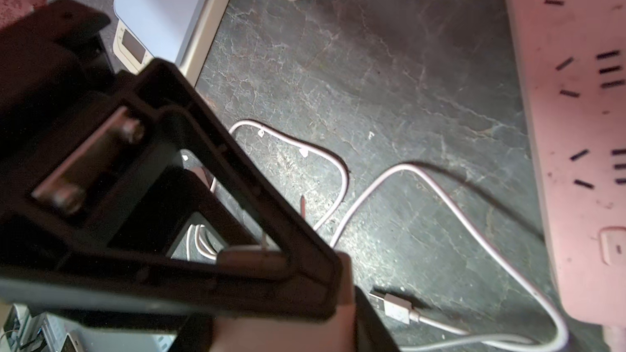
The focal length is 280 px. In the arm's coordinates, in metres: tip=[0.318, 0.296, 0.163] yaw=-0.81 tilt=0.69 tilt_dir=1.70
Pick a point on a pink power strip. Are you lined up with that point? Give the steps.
Pink power strip: pixel (594, 121)
Where the gripper would land, going straight down: (275, 309)
Gap right in the image: about 0.102 m
Gap up in the image: about 0.062 m
Image right, in the arm's axes = (cos(yaw), sin(yaw)) = (cos(-0.81), sin(-0.81)) = (0.689, -0.724)
Image up, in the arm's axes = (-sin(yaw), cos(yaw)) = (0.724, 0.689)
Move = gap right * image right + gap up * image up = 0.102 * (0.689, -0.724) + 0.062 * (0.724, 0.689) = (0.115, -0.031) m
Goal = tip + move = (0.318, 0.296) + (0.115, -0.031) = (0.433, 0.265) m
Distance to move = sqrt(0.115^2 + (-0.031)^2) = 0.119 m
Lined up (within 0.02 m)? 0.119 >= 0.02, so no
